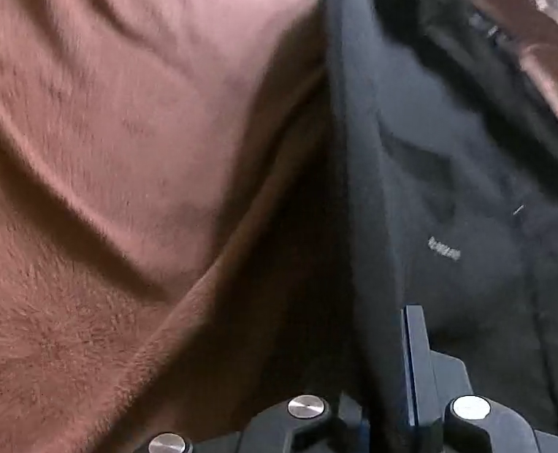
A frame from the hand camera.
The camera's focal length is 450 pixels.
Where in the image do you see the black garment, and how far from the camera (in millimetres)?
(490, 221), 311 mm

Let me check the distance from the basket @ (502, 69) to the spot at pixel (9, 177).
The camera can't see the basket from here.

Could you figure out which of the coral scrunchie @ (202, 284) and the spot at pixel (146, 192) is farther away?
I can't see the coral scrunchie here.

Locate a brown fleece blanket with one point.
(51, 59)

